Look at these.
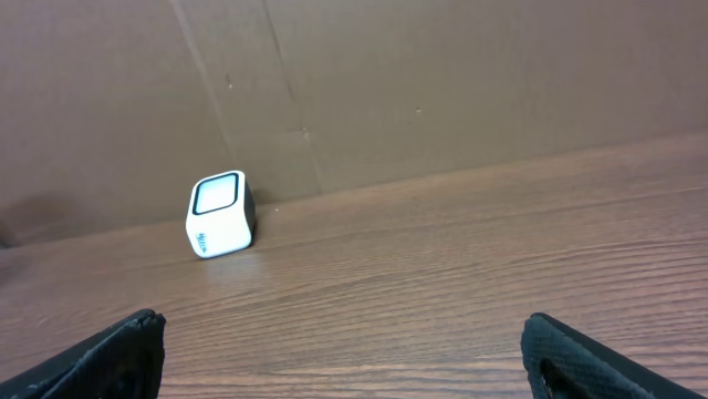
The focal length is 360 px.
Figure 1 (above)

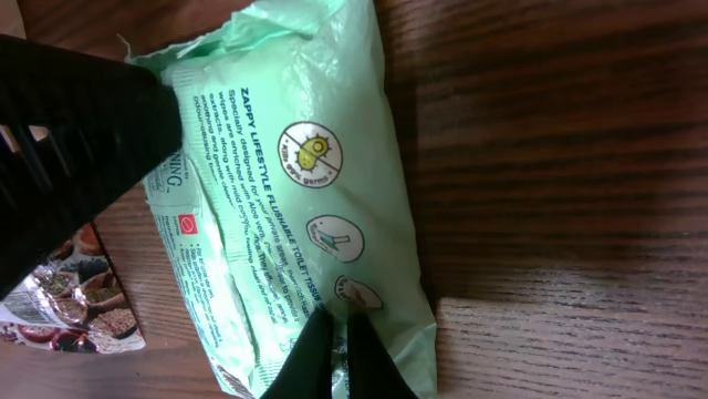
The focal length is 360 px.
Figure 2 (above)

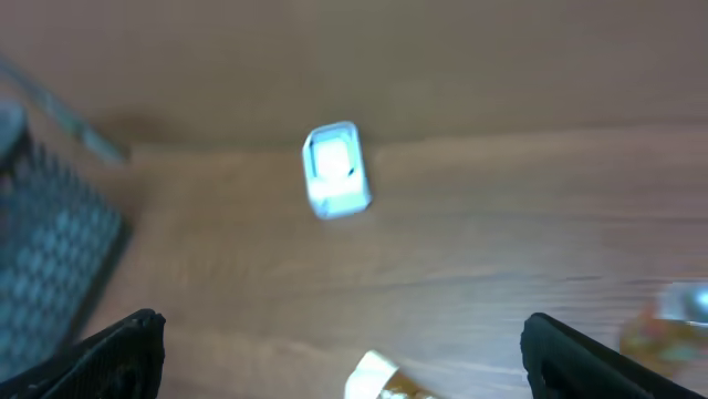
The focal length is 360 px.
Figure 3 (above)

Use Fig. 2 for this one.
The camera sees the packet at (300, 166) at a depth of 74 millimetres.
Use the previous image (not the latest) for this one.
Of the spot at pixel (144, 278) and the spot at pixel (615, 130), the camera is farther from the spot at pixel (144, 278).
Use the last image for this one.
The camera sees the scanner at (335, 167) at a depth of 573 millimetres.
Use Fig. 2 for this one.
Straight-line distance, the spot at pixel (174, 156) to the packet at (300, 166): 38 millimetres.
